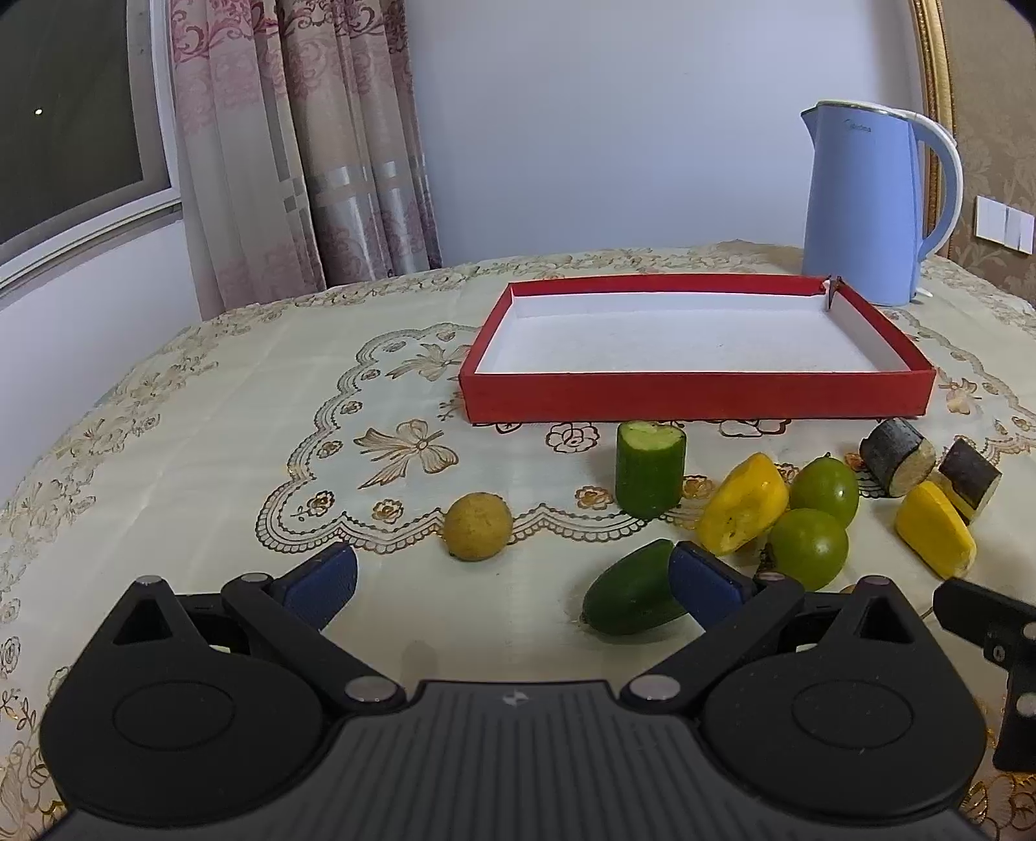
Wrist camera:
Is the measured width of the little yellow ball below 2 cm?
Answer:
nope
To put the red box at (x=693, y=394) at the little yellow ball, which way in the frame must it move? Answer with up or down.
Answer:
down
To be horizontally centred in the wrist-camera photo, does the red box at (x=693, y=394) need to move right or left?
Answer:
left
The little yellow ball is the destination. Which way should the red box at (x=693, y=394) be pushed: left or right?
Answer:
left
